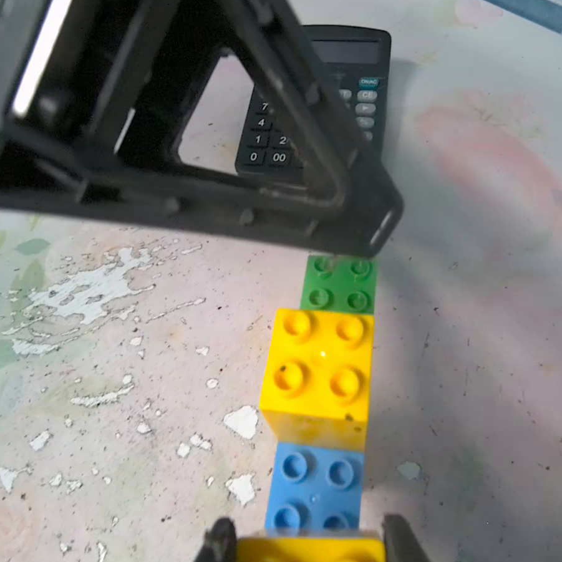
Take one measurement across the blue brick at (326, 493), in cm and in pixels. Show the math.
Actual span ≈ 2.7 cm
Edges: (271, 487), (361, 497)
Span in the image = √((361 - 271)² + (497 - 487)²) = 91 px
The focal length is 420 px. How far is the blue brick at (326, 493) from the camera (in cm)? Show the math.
Distance from the camera = focal length × actual span / span in the image = 420 × 2.7 / 91 = 12.5 cm
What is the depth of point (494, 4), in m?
0.495
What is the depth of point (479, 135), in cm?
37.0
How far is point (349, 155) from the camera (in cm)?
9.3
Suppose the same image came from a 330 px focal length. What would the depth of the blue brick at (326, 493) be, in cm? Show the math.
Distance from the camera = focal length × actual span / span in the image = 330 × 2.7 / 91 = 9.8 cm
